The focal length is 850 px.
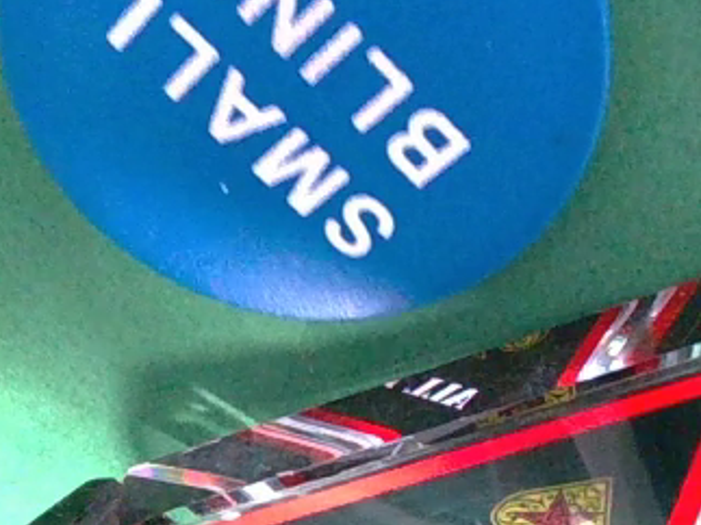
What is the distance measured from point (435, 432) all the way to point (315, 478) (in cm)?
1.2

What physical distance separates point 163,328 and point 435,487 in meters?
0.032

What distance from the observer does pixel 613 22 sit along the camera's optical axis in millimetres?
64

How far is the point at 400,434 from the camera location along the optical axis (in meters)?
0.081

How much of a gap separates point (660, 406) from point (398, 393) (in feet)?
0.083

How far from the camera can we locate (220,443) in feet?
0.299

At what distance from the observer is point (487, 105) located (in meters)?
0.065

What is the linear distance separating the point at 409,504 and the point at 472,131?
0.037m

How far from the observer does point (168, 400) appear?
95 millimetres

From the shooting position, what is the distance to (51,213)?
8.3 cm

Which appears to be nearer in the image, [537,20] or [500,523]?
[537,20]

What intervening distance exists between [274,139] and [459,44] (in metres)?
0.017

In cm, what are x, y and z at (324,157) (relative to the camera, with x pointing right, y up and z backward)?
(-0.2, 0.9, -7.0)

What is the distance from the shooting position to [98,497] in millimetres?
90

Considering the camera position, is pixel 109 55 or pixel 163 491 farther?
pixel 163 491

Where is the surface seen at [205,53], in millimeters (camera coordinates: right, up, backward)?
(-11, 16, -66)

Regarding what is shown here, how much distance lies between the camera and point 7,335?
0.306ft

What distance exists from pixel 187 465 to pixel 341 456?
0.018 metres

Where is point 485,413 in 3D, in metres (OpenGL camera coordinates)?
(0.012, -0.014, -0.078)

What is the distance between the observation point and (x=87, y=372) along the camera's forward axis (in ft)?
0.310
